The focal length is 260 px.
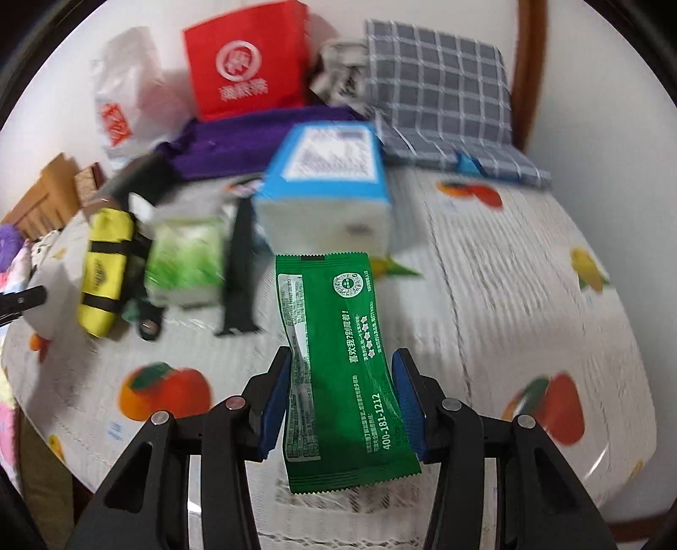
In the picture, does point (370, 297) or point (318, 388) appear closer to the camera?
point (318, 388)

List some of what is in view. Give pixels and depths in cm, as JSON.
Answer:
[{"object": "green packet", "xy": [339, 351], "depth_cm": 11.8}]

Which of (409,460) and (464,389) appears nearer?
(409,460)

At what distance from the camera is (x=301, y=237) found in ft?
0.585

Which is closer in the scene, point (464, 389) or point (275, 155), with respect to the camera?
point (464, 389)

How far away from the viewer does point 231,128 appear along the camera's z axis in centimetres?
40.4

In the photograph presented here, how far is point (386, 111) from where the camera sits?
33.8 cm

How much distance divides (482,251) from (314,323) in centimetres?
16.0

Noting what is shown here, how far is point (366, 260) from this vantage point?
15.3 cm

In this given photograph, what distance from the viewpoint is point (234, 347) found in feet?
0.493

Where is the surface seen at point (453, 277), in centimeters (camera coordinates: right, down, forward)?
(8.1, -0.7, 18.1)

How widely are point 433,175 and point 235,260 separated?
0.239 metres

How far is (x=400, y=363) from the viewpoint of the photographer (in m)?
0.103

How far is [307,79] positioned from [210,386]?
1.721 feet

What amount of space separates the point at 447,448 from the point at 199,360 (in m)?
0.148

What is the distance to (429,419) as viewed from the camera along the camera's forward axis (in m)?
0.069

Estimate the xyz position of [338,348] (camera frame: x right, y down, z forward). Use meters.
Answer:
(-0.002, 0.028, 0.119)

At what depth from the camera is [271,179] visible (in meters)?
0.168
